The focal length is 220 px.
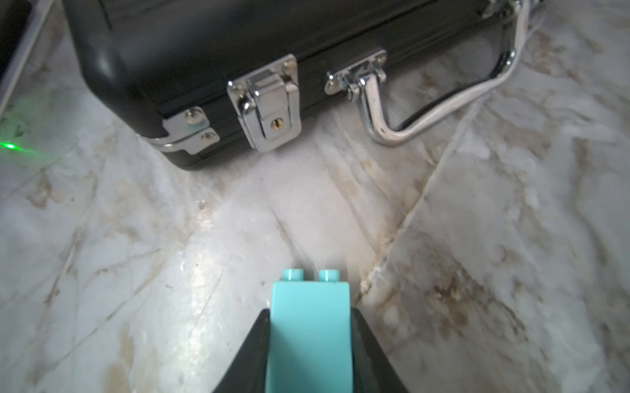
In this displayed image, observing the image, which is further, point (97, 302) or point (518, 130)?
point (518, 130)

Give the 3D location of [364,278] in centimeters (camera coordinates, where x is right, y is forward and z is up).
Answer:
(2.6, 10.6, -3.7)

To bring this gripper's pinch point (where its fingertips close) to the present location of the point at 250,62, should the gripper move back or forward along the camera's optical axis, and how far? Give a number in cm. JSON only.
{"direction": "back", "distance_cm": 1.9}

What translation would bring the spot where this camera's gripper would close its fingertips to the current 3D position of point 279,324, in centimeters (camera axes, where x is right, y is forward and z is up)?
(-1.3, -0.9, 0.4)

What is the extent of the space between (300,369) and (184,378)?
52mm

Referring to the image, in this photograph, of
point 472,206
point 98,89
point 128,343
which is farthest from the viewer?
point 472,206

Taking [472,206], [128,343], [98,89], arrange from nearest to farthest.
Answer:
1. [98,89]
2. [128,343]
3. [472,206]

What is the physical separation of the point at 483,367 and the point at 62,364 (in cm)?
18.0

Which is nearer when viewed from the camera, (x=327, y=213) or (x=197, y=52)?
(x=197, y=52)

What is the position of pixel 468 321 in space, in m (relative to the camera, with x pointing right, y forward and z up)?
(0.072, 0.101, -0.054)

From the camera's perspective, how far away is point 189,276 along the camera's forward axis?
0.347 feet

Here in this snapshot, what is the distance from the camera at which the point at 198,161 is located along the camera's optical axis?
0.346ft

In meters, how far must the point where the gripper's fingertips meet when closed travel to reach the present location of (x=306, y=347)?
0.01

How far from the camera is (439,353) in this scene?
0.317ft

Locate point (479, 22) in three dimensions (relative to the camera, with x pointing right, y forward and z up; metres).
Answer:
(0.096, 0.125, 0.091)

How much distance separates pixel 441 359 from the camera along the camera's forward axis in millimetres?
96

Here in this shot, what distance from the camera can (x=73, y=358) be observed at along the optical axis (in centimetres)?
9.5

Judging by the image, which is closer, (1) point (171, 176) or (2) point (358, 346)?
(2) point (358, 346)

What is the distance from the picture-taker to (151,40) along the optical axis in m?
0.07

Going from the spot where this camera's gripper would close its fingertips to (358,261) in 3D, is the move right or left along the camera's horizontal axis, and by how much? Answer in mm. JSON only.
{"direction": "right", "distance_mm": 23}

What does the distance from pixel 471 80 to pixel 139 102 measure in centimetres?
18.1

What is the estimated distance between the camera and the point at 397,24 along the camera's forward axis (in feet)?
0.32

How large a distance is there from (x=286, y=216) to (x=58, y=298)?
0.11 m

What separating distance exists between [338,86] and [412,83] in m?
0.07

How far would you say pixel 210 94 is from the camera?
0.08 m

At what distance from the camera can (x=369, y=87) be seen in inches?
4.02

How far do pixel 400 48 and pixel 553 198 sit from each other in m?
0.11
